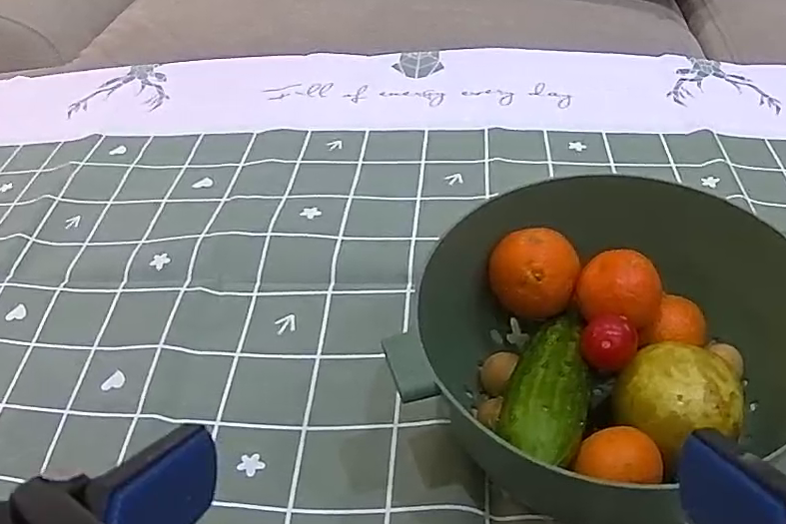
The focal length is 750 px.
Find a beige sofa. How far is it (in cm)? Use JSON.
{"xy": [512, 3], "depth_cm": 78.3}
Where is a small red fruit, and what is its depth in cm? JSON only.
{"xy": [609, 342], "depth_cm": 33.3}
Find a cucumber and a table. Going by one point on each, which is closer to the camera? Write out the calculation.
Cucumber: at (547, 389), depth ≈ 30.6 cm
Table: at (63, 282), depth ≈ 45.4 cm
Comparison: 30.6 < 45.4
Closer: cucumber
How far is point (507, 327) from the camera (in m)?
0.389
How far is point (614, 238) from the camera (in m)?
0.405
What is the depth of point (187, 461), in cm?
11.6
